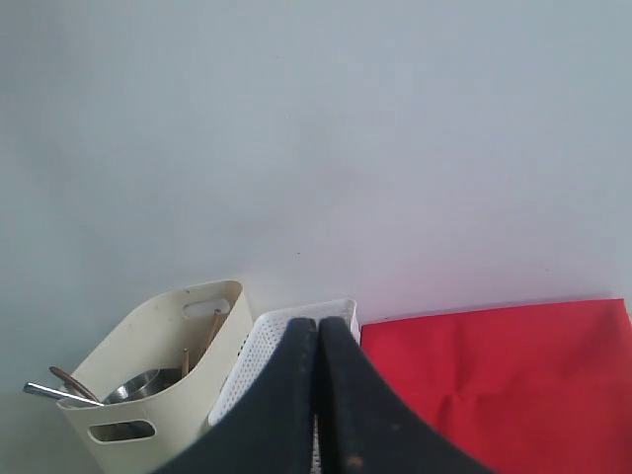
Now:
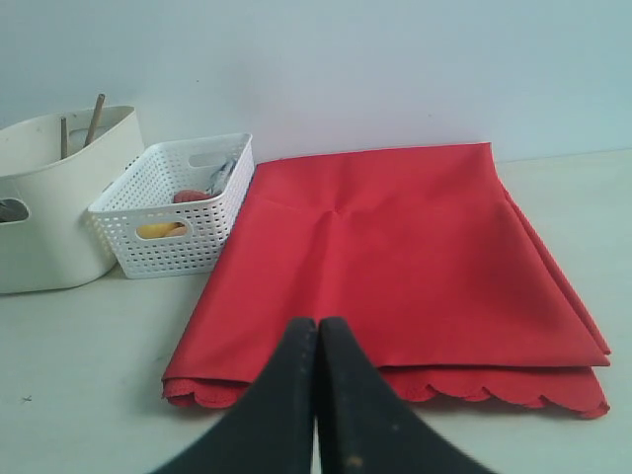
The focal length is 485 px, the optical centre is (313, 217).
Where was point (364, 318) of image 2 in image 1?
out of view
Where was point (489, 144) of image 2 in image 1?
[622, 301]
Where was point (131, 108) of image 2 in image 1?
[239, 285]
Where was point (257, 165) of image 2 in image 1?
[362, 328]
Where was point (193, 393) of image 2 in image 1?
out of view
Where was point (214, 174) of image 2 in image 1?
hidden
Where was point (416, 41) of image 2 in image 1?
[523, 202]
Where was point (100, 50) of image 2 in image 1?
[210, 234]
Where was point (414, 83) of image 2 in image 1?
[525, 241]
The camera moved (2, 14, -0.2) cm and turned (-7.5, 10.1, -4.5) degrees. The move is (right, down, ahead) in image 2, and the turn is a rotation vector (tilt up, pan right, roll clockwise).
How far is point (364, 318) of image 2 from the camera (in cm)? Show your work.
In image 1: out of view, so can't triangulate
Estimated depth: about 42.2 cm
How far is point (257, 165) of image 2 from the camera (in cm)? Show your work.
In image 1: (362, 328)
Lens distortion: small
Corrected for the turn = (362, 328) rotated by (7.5, -10.1, 4.5) degrees = (270, 263)
Parallax in y = 263 - 165 = 98 px
Pixels from centre = 263 - 217 = 46 px
Depth = (focal length * move down - pixels from centre * move ahead) / parallax = (485 * 14 - 46 * (-0.2)) / 98 = (6790 - (-9.2)) / 98 = 6799.2 / 98 = 69.4 cm
